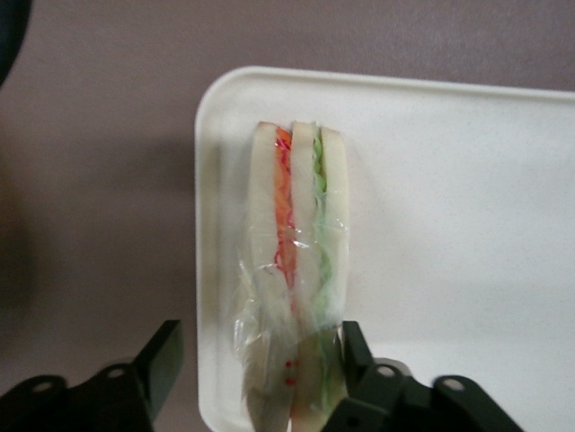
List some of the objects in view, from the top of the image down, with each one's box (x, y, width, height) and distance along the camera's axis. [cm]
- white tray: [196, 68, 379, 364], 20.4 cm
- wrapped sandwich: [234, 122, 115, 310], 14.8 cm

